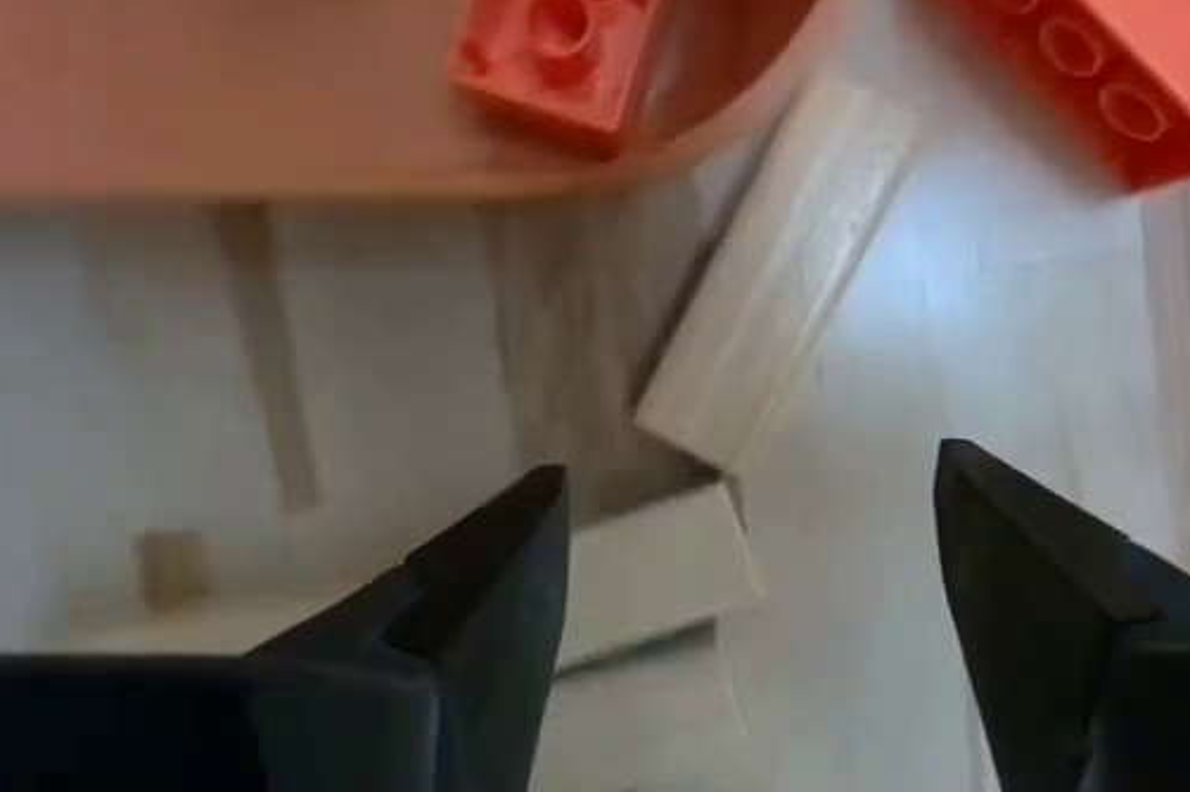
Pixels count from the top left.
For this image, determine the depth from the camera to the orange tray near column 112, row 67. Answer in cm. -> 15.9 centimetres.
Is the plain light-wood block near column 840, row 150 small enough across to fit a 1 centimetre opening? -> No.
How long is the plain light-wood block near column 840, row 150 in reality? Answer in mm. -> 76 millimetres.
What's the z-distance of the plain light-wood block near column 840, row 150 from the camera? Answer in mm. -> 146 millimetres.
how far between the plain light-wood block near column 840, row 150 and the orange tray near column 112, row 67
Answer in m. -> 0.150 metres.
